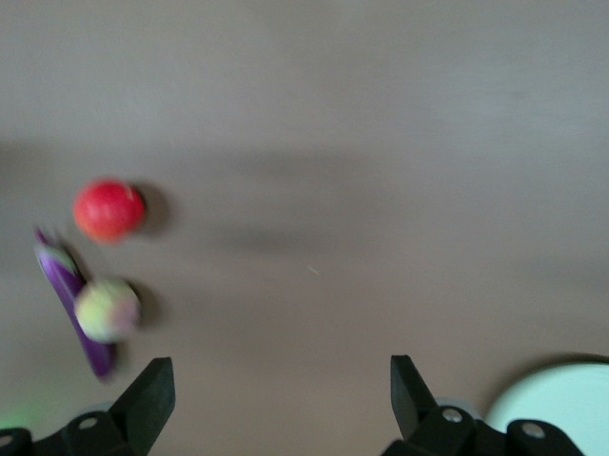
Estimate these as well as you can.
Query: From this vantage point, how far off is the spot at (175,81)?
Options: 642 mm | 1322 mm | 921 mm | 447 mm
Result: 447 mm
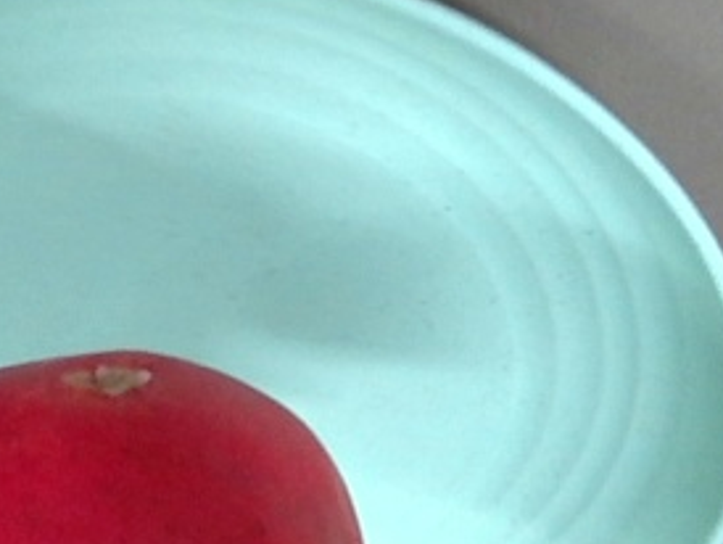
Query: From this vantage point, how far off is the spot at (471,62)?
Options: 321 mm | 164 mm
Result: 164 mm
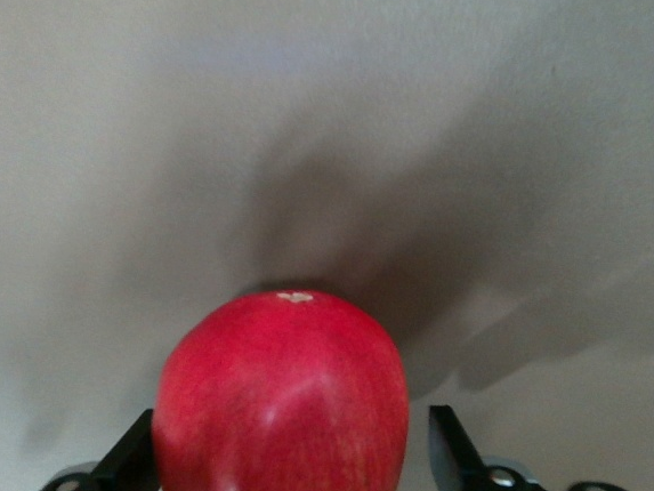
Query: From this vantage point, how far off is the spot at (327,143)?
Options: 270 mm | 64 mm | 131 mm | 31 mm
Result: 131 mm
